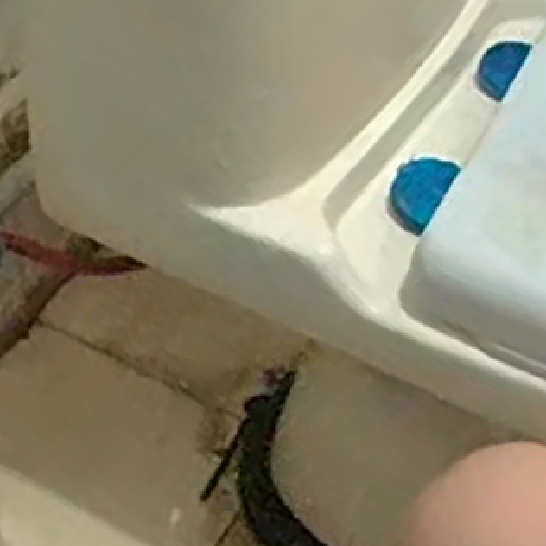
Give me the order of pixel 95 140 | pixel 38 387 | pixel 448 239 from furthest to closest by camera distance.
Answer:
pixel 38 387, pixel 95 140, pixel 448 239

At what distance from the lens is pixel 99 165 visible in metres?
0.73

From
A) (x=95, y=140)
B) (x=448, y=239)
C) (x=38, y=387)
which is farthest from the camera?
(x=38, y=387)

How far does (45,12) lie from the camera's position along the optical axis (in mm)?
685

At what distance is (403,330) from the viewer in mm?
700

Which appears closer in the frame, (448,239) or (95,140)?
(448,239)

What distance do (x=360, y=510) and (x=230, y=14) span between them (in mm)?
491

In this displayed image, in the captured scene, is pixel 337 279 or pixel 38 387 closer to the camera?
pixel 337 279

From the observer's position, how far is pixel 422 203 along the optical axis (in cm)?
75.0

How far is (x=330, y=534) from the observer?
103.0 centimetres

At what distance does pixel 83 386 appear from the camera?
112.6 centimetres

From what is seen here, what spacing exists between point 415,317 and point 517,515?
17.3cm

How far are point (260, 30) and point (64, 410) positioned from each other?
52.8 centimetres

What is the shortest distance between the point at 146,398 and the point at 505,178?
53.6cm

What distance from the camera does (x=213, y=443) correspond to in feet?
3.68

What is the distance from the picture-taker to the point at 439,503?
0.56 m

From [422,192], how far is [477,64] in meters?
0.16

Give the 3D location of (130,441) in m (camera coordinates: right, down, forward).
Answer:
(-0.139, 0.164, 1.128)

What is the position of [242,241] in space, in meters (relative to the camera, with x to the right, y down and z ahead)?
(-0.019, -0.020, 0.716)

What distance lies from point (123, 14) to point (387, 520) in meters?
0.53

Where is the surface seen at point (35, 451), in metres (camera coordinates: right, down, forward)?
(-0.230, 0.173, 1.120)

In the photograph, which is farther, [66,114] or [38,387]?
[38,387]

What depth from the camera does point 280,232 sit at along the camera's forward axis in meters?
0.70
